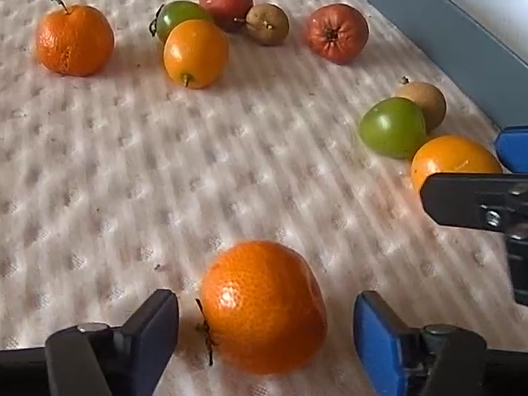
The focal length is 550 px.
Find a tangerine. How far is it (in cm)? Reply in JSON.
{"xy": [262, 327], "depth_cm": 13.3}
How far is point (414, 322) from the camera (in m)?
0.178
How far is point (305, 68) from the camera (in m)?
0.287
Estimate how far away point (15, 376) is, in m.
0.087
